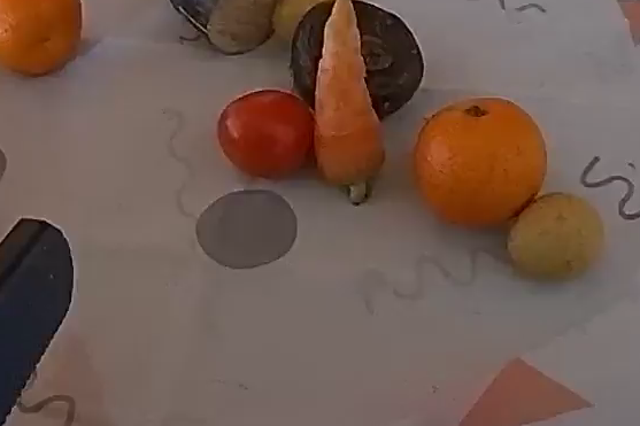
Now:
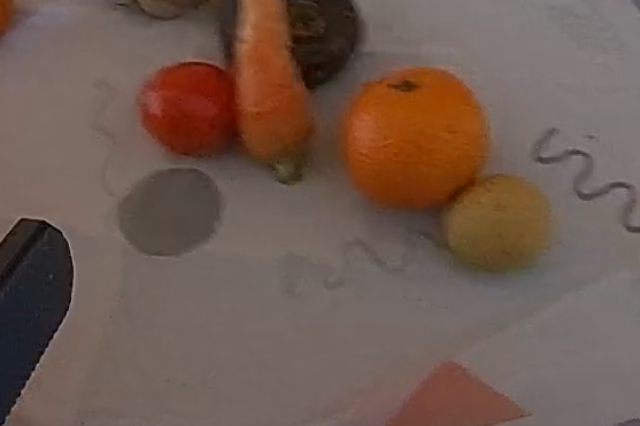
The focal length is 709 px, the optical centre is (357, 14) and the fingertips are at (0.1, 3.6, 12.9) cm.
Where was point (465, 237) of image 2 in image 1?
[528, 249]
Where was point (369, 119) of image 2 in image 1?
[442, 142]
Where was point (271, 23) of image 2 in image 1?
[351, 55]
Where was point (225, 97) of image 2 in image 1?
[304, 122]
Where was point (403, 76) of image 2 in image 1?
[472, 104]
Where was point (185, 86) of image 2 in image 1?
[264, 112]
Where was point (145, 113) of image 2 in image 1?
[224, 136]
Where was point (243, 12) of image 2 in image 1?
[325, 43]
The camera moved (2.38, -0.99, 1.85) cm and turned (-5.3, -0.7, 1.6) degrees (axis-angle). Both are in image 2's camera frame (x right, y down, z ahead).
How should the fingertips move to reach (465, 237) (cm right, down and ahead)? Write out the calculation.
In image 1: (528, 249)
Lens distortion: too large to triangulate
Estimated depth ≈ 16.6 cm
Right of the camera ≈ 2.6 cm
Down from the camera ≈ 5.5 cm
Offset = (right, down, depth) - fingertips = (2.6, 5.5, 16.6) - (0.1, 3.6, 12.9) = (2.5, 1.9, 3.7) cm
Would the fingertips close on that exact spot? no
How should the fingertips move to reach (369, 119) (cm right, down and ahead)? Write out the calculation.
In image 1: (442, 142)
Lens distortion: small
Without the rotation = (442, 142) rotated by (5.3, 0.7, -1.6) degrees = (452, 73)
Parallax in x = 452 - 369 = 83 px
Pixels from centre = 452 - 357 = 95 px
Depth = (focal length * move right - pixels from centre * move ahead) / parallax = (709 * 2.38 - 95 * 1.85) / 83 = (1687.42 - 175.75) / 83 = 1511.67 / 83 = 18.2 cm
Right of the camera = (x - centre x) * depth / focal length = (369 - 357) * 18.2 / 709 = 0.3 cm
Down from the camera = (y - centre y) * depth / focal length = (119 - 14) * 18.2 / 709 = 2.7 cm
Offset = (right, down, depth) - fingertips = (0.3, 2.7, 18.2) - (0.1, 3.6, 12.9) = (0.2, -0.9, 5.3) cm
Would the fingertips close on that exact spot? no
